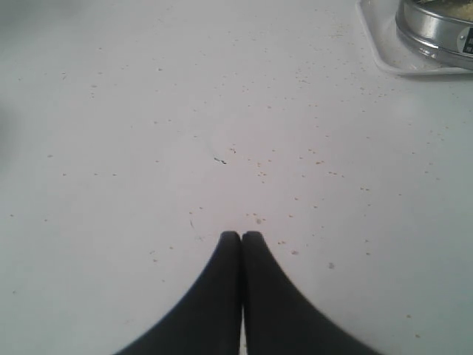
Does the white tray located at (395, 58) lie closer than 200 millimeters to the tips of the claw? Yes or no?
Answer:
no
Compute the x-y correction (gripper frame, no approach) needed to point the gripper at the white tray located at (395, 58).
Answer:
right 177 millimeters, up 35 millimeters
